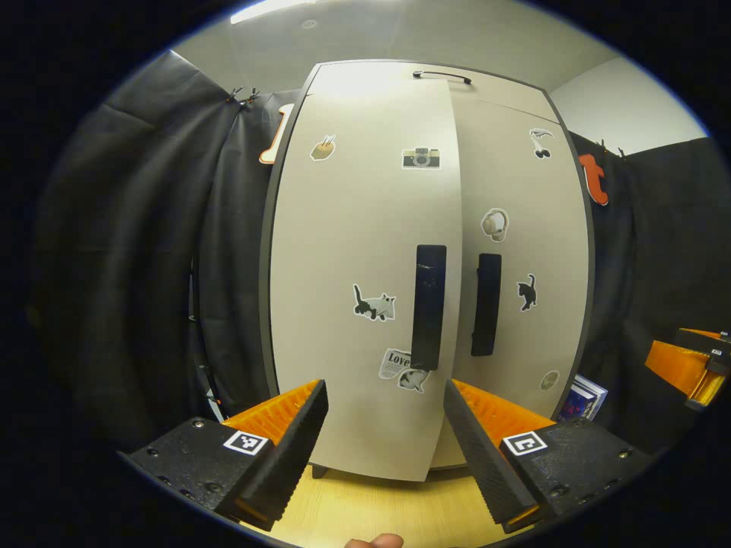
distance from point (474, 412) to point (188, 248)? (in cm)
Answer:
77.8 centimeters
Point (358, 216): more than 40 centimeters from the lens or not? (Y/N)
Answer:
N
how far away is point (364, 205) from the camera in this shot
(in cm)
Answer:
19.4 centimeters
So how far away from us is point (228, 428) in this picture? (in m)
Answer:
0.067 meters
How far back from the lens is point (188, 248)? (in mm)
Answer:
582 millimeters
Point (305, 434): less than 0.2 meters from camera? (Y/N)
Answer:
Y
